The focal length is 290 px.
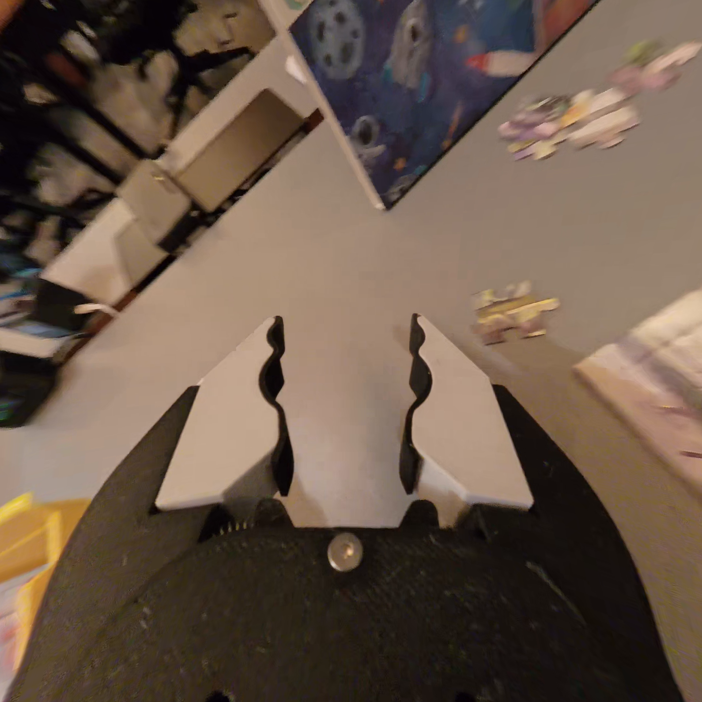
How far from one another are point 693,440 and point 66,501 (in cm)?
28.3

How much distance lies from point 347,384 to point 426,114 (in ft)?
0.61

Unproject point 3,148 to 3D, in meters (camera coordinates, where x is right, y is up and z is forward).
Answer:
(-1.569, 0.913, 1.332)

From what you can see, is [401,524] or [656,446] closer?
[401,524]

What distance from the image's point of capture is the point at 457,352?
0.353 feet

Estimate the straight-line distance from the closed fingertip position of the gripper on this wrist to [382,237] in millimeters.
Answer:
100

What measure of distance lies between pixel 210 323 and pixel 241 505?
229mm

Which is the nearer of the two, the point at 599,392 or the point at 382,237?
the point at 599,392

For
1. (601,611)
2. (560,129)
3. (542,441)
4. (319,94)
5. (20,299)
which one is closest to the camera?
(601,611)

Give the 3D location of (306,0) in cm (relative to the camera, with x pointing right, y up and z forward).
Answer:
(-2.1, 16.5, 13.9)

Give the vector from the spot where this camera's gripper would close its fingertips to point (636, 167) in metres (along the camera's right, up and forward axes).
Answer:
(0.163, 0.090, 0.015)

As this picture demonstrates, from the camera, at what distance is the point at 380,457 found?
6.94 inches

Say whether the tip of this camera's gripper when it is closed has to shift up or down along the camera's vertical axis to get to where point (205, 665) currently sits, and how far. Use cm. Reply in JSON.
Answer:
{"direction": "down", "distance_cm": 5.6}

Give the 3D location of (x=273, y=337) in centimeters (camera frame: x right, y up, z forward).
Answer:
(-3.1, 0.5, 11.8)

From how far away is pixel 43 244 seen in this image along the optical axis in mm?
2049

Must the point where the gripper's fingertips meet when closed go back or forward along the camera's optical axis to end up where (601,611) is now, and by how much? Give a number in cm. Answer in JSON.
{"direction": "back", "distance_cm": 10.6}

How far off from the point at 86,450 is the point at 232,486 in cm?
31.3

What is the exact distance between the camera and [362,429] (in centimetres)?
18.5

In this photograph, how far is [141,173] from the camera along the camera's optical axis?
331mm

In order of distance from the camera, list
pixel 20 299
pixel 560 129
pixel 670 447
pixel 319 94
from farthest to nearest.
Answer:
pixel 20 299 > pixel 560 129 > pixel 319 94 > pixel 670 447

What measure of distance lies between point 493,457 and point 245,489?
0.189 feet

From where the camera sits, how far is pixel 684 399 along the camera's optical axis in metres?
0.13

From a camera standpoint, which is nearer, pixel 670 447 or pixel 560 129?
pixel 670 447

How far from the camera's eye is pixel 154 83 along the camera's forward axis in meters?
2.12

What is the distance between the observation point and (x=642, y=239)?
15.7 centimetres

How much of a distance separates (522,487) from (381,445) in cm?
11.8

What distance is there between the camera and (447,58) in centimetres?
18.2
